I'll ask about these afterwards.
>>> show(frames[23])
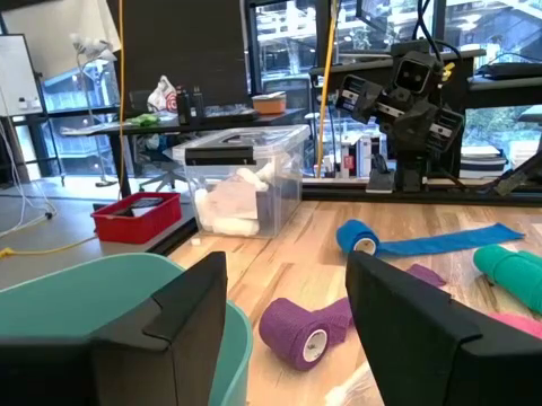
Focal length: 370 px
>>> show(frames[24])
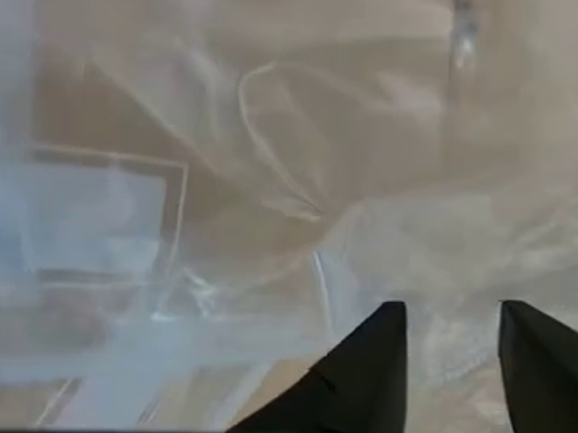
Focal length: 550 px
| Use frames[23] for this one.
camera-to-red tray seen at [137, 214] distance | 282 centimeters |
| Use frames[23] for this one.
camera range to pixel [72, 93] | 458 centimeters |
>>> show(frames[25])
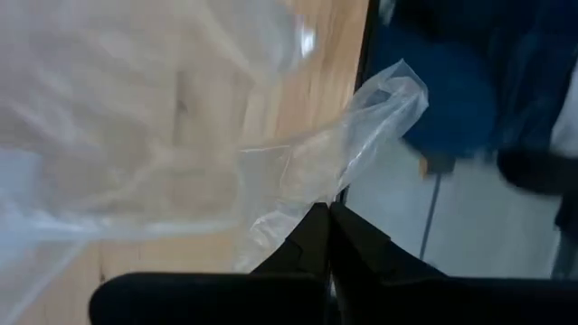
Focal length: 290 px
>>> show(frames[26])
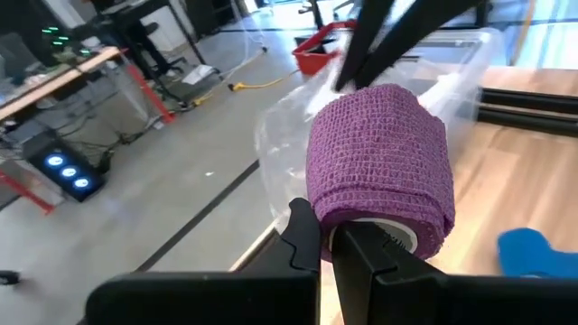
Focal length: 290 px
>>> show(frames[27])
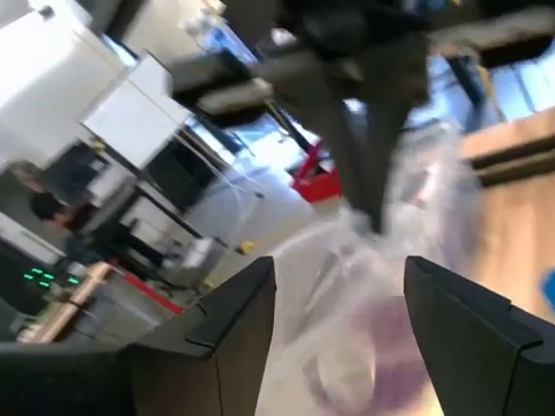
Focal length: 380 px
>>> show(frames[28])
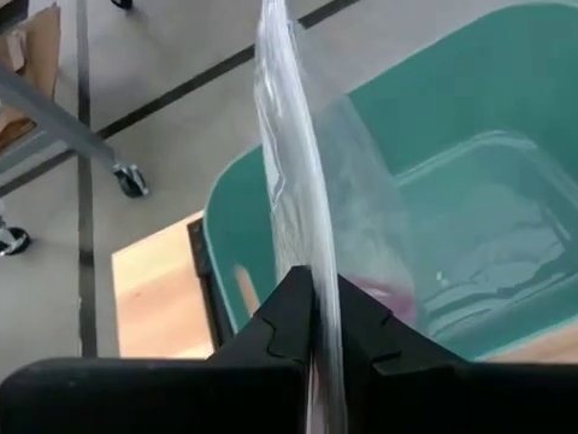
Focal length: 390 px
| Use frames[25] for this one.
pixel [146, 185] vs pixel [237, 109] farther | Pixel [237, 109] |
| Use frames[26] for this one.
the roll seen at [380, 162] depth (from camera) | 9 centimeters |
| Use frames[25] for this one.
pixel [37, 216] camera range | 15 centimeters |
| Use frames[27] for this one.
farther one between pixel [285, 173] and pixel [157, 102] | Pixel [157, 102] |
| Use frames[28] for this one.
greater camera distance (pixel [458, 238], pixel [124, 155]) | Pixel [124, 155] |
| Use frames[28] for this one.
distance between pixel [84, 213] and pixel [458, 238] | 156 centimeters |
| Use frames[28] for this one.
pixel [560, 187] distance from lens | 32 centimeters |
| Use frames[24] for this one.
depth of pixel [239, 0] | 12 centimeters |
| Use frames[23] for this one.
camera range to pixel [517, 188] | 72 centimeters |
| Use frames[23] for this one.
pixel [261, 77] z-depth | 388 centimeters |
